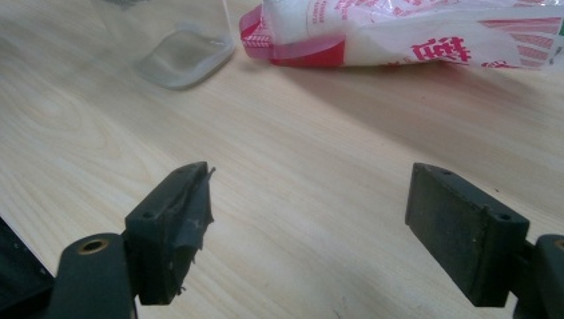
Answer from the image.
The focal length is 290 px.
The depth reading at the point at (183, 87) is 220 millimeters.
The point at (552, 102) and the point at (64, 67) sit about 369 millimeters from each other.
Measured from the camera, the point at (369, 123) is 188 millimeters away.
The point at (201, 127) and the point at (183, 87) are 46 millimeters apart.
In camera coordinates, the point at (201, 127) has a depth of 196 millimeters.
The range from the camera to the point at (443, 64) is 216 millimeters.
